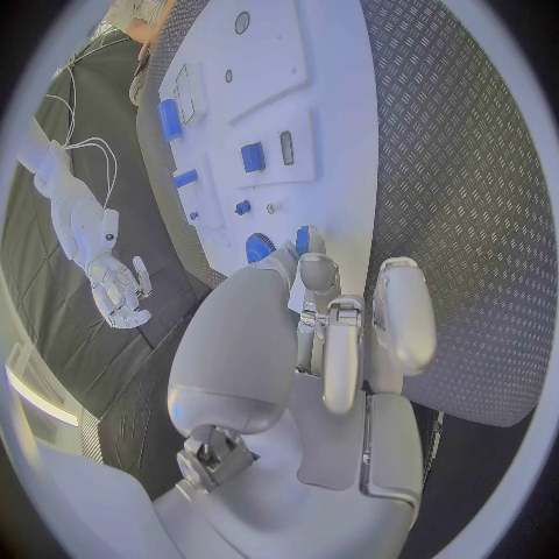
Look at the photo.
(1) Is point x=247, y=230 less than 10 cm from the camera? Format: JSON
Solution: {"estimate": false}
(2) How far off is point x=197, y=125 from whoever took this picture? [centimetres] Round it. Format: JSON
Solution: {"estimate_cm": 18}
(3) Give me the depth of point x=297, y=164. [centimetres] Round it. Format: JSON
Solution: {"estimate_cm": 13}
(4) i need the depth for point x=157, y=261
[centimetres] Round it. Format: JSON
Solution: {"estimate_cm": 92}
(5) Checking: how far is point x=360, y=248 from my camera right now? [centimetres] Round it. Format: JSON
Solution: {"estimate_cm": 14}
